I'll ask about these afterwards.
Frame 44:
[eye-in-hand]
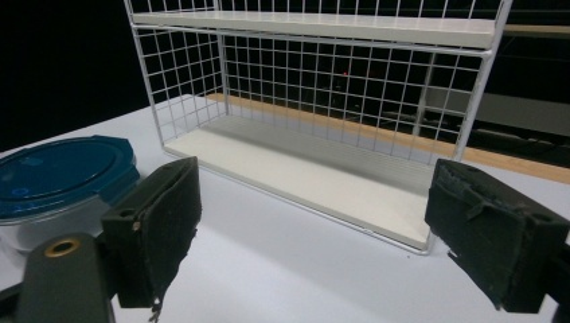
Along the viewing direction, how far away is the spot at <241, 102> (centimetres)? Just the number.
63.5
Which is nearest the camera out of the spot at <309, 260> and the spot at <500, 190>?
spot at <500, 190>
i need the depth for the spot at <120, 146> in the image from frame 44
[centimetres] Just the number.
34.0
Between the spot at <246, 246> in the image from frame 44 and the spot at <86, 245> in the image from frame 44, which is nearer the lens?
spot at <86, 245> in the image from frame 44
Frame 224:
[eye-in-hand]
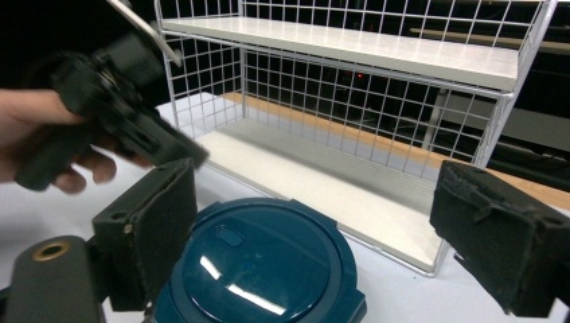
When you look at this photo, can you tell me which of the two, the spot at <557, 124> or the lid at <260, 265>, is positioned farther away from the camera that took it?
spot at <557, 124>
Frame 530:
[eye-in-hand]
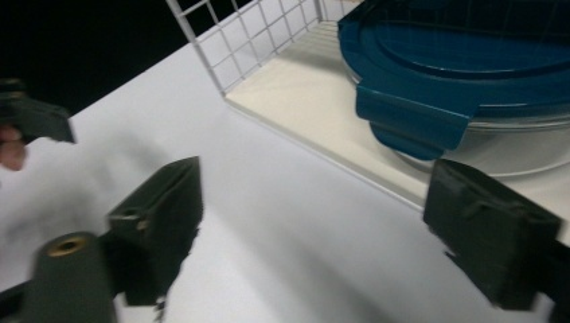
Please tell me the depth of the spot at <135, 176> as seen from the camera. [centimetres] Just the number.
27.8
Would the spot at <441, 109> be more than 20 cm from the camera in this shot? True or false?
False
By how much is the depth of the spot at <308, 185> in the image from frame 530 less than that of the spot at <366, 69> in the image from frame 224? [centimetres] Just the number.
3.4
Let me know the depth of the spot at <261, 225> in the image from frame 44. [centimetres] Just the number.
32.4
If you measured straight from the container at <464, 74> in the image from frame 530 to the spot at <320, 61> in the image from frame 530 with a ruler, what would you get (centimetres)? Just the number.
18.0
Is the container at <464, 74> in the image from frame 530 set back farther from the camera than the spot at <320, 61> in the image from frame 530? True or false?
False
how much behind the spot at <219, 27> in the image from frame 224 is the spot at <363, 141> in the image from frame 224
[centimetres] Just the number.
18.4
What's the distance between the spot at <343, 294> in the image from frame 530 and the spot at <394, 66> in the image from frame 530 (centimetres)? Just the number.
12.2
